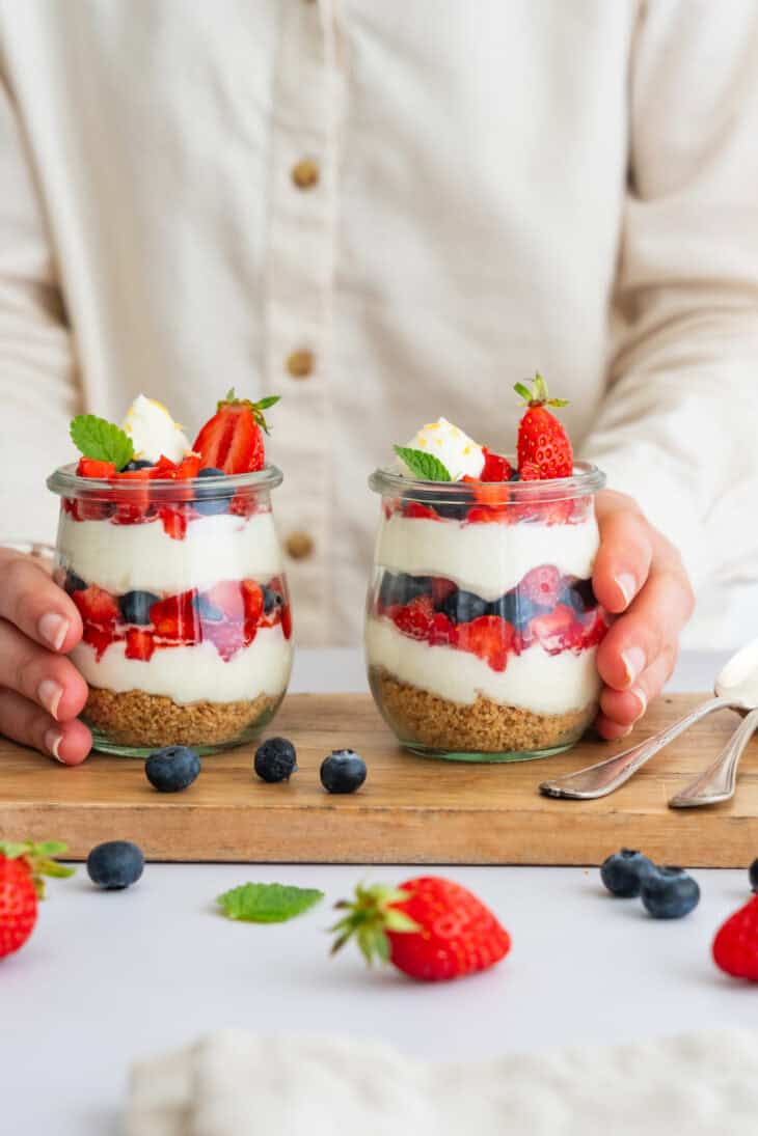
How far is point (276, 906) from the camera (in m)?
0.539
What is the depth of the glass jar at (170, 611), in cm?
61.3
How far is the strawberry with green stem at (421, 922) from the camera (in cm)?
49.4
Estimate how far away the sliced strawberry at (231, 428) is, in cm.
62.7
